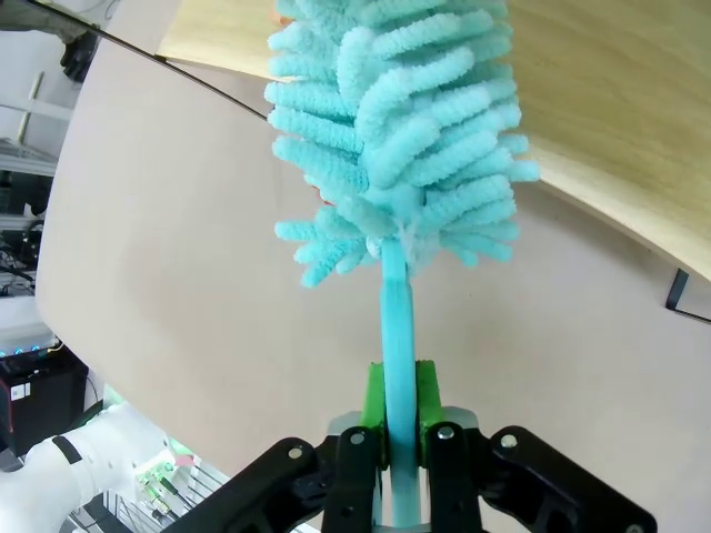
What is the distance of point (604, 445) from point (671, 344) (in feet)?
0.321

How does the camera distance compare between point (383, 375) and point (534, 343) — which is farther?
point (534, 343)

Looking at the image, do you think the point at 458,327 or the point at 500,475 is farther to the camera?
the point at 458,327

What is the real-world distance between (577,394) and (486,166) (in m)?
0.244

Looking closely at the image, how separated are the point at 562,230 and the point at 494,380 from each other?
0.418ft

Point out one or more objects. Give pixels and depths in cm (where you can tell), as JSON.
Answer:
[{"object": "wooden board", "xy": [606, 100]}, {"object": "duster", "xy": [399, 121], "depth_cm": 11.1}]

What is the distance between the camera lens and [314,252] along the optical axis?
0.456 ft

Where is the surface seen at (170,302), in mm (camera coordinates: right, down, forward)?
(-184, 25, 394)

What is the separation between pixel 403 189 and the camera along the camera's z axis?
118 millimetres

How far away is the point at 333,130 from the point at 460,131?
0.126ft

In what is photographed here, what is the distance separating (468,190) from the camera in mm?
118

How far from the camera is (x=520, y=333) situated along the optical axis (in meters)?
0.290

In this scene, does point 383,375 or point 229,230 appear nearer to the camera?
point 383,375

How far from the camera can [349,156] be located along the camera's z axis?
0.122m

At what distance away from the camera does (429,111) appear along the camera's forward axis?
0.359ft

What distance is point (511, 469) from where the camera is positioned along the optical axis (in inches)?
3.43

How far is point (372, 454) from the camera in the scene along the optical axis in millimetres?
94

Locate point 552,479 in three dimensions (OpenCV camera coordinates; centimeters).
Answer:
(4.9, 4.8, 7.9)
